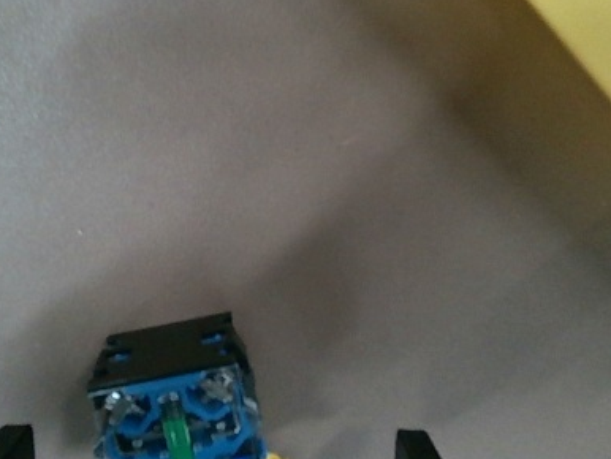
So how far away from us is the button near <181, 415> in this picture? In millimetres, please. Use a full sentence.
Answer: The button near <181, 415> is at a depth of 125 mm.
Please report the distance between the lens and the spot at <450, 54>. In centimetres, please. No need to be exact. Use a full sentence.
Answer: Along the camera's viewing axis, the spot at <450, 54> is 14 cm out.
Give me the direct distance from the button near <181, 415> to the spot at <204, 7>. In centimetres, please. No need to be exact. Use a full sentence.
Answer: Measured point to point, the button near <181, 415> and the spot at <204, 7> are 9 cm apart.
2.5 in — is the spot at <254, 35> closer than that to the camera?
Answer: No
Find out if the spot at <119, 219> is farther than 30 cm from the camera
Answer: No
